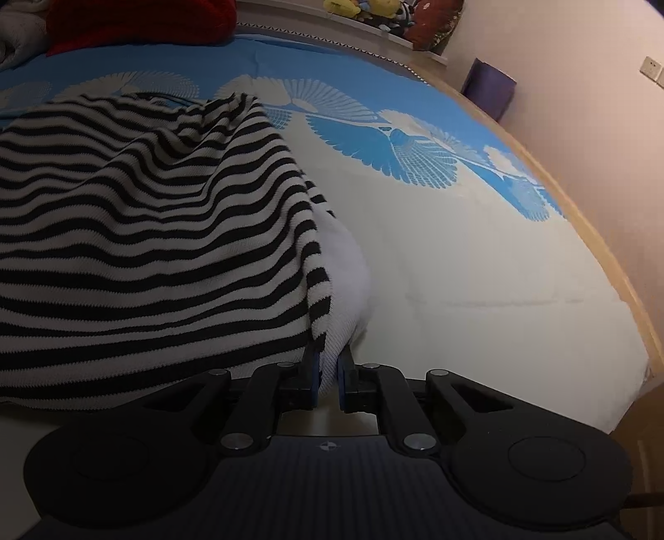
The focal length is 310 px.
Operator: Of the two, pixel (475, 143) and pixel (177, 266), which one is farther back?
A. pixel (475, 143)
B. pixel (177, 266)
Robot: A
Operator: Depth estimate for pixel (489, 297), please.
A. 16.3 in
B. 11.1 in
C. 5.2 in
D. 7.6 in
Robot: B
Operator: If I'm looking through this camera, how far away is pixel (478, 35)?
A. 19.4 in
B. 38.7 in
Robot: B
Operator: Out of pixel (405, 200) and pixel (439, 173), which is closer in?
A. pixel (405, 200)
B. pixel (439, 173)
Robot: A
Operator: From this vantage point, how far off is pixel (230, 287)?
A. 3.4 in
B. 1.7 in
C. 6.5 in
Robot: C
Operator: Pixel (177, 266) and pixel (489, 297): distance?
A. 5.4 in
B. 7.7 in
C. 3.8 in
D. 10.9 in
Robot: D
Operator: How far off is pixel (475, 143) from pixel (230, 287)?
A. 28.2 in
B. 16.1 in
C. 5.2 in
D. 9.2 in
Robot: A
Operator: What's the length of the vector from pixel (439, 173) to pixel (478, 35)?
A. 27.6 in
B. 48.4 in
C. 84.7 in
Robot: B
